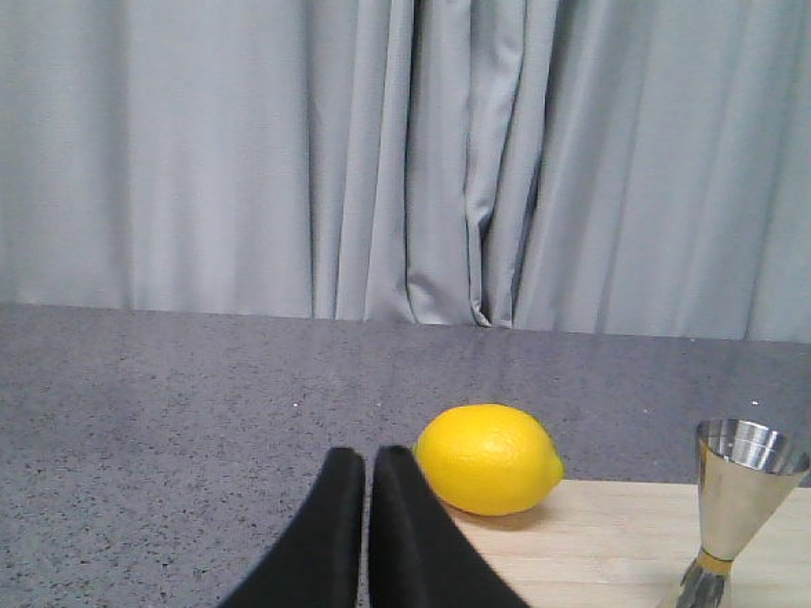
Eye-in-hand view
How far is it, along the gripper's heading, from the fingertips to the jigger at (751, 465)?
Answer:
The axial distance from the jaws to the jigger at (751, 465) is 17.0 cm.
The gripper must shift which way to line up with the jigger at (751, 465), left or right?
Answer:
The jigger at (751, 465) is positioned to the gripper's right.
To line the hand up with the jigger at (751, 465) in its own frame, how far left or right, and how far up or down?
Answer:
To line the gripper up with the jigger at (751, 465) in its own frame, it should move 17.8 cm to the right and 10.9 cm down.
